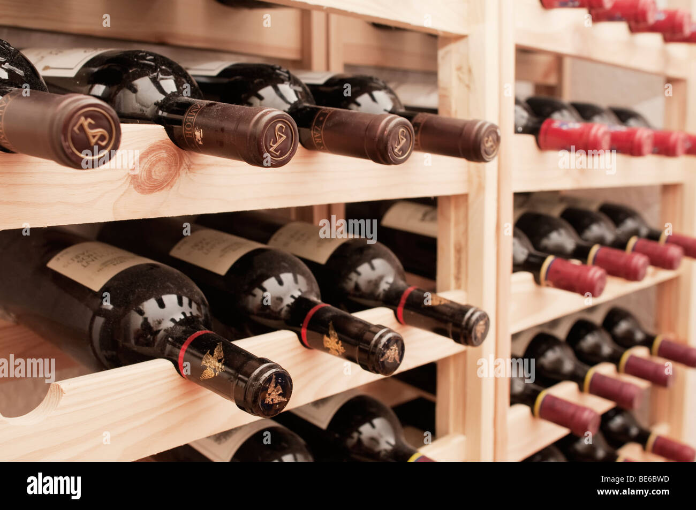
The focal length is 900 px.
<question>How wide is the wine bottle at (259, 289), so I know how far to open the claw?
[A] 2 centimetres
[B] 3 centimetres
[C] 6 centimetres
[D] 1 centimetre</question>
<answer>C</answer>
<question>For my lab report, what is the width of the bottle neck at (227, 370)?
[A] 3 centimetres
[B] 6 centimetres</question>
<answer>A</answer>
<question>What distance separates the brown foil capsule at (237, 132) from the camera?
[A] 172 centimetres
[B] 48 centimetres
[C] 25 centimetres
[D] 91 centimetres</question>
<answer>B</answer>
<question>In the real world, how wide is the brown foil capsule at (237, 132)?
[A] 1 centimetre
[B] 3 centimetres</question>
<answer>B</answer>
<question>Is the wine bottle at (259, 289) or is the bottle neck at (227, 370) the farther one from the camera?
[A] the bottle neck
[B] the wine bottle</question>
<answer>B</answer>
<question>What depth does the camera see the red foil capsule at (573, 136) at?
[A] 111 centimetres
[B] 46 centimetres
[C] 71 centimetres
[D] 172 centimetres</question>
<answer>C</answer>
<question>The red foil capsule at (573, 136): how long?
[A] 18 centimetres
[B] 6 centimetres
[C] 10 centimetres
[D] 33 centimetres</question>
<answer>B</answer>
